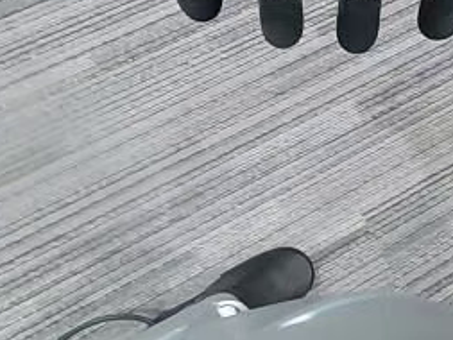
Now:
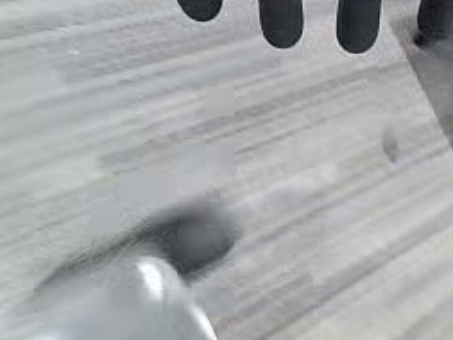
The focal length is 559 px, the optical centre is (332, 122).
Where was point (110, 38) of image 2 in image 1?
out of view
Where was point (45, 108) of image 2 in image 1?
[316, 61]
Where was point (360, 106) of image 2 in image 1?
out of view
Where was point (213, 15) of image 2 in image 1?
on the gripper
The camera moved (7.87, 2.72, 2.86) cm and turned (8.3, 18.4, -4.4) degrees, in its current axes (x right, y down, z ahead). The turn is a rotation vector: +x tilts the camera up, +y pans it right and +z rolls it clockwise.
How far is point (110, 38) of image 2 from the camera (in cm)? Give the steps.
In image 1: out of view, so can't triangulate
Depth by eye ~ 64.6 cm
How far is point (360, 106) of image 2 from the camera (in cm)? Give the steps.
In image 1: out of view, so can't triangulate
Depth by eye ~ 78.4 cm
